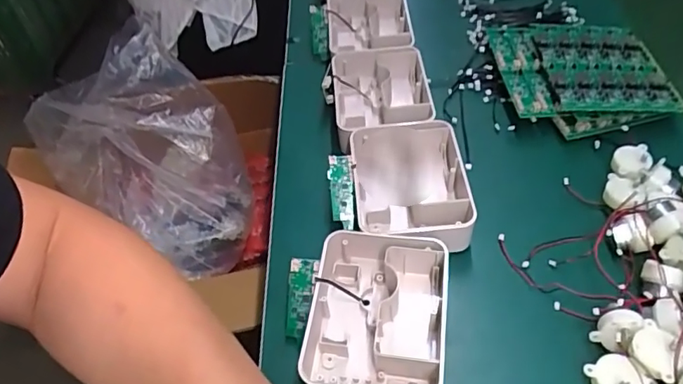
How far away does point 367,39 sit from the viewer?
0.644 meters

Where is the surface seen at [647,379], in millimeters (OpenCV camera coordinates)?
(206, 126, 349)

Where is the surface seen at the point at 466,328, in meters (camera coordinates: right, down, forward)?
(0.095, 0.104, 0.396)

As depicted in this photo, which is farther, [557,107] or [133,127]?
[133,127]

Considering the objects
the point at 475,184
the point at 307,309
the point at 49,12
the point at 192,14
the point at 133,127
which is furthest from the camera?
the point at 49,12

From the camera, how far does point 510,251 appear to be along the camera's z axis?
45.1 cm

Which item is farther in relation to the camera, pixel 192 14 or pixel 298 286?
pixel 192 14

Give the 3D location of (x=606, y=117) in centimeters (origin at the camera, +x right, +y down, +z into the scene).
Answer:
(26.3, -7.4, 51.5)

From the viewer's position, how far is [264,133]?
107.2cm

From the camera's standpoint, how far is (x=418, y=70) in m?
0.563

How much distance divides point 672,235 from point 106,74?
0.885 m

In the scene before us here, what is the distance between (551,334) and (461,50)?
0.390m

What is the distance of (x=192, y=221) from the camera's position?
927mm

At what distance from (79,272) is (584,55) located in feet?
1.712

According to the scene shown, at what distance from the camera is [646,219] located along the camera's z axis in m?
0.418

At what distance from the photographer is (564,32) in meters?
0.580

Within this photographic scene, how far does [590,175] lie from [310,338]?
29.9cm

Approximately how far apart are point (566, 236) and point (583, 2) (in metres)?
0.372

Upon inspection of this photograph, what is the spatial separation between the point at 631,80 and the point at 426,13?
307 mm

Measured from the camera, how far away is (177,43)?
100.5cm

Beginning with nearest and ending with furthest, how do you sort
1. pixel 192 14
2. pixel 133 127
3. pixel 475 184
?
1. pixel 475 184
2. pixel 133 127
3. pixel 192 14

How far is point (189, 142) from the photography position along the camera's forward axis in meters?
0.883

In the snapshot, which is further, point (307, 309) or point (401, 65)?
point (401, 65)
